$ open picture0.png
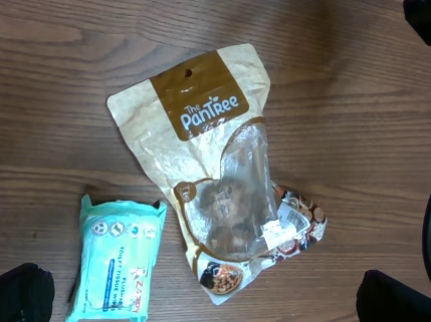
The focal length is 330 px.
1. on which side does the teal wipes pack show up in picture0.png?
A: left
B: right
A: left
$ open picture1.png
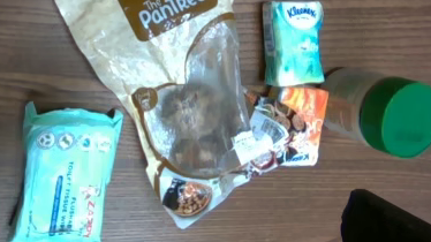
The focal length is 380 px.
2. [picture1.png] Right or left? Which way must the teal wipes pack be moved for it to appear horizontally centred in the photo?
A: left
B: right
B: right
